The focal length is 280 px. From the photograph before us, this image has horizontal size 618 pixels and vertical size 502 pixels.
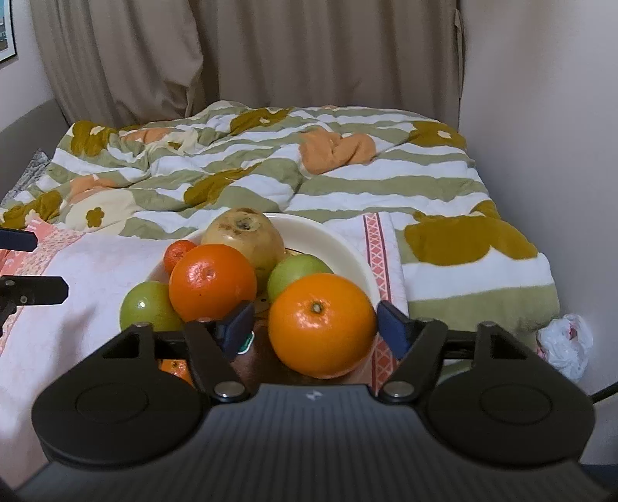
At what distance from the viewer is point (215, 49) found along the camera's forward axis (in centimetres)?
103.0

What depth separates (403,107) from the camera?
1.217 meters

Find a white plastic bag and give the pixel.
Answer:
(566, 344)

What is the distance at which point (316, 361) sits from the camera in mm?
114

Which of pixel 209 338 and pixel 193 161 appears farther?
pixel 193 161

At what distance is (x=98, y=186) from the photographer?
766 mm

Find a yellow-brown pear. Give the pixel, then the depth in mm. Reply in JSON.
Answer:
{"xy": [243, 239], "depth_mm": 210}

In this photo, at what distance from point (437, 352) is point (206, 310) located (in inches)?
5.31

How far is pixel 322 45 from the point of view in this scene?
1.027m

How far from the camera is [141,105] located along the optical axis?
1129 millimetres

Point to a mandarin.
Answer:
[178,251]

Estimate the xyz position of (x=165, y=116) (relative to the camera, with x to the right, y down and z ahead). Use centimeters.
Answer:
(-72.3, -59.2, 119.7)

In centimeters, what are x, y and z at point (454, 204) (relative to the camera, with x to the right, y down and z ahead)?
(31.7, -7.3, 58.5)

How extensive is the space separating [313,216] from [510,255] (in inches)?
15.65

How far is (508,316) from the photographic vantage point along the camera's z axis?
32.1 centimetres

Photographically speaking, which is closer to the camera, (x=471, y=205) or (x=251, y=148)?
(x=471, y=205)

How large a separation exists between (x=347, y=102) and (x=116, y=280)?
1.217 m

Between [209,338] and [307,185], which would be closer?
[209,338]

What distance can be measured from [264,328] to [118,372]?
0.123 meters

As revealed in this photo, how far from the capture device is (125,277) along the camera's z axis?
270 mm

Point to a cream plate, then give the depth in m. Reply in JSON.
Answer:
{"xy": [348, 247], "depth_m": 0.234}
